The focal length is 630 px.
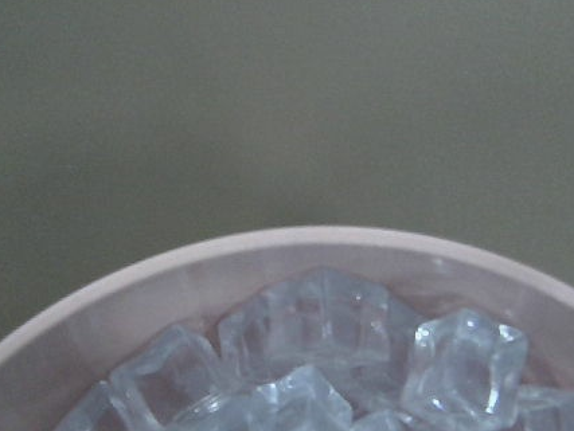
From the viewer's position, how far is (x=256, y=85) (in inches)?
8.86

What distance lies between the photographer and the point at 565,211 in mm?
222

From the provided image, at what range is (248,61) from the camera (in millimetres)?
226

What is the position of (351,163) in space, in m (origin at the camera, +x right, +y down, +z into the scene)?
(0.023, -0.019, 0.223)

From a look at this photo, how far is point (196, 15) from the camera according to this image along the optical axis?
0.746ft

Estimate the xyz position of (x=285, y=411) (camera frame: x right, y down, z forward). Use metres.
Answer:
(0.000, 0.053, 0.167)

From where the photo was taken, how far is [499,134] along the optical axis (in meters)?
0.225

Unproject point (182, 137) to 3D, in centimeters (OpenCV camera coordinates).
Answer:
(-3.7, -2.8, 22.3)

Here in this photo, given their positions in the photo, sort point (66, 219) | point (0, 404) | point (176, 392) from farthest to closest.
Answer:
1. point (66, 219)
2. point (176, 392)
3. point (0, 404)

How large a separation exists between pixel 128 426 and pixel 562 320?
0.419 feet

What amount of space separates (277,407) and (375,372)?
28 millimetres

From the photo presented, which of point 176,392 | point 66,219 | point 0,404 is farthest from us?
point 66,219

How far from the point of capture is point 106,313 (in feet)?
0.544

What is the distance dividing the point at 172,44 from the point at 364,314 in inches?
4.81

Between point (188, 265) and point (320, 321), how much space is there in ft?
0.129

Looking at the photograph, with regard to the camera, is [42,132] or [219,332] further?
[42,132]

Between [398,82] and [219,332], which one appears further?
[398,82]

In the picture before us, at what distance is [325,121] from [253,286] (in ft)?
0.247

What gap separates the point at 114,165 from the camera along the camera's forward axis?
0.726 ft

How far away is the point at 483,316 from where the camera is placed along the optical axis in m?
0.168

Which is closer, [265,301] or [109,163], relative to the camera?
[265,301]

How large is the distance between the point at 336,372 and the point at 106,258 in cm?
9.5

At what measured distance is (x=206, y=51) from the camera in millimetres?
226
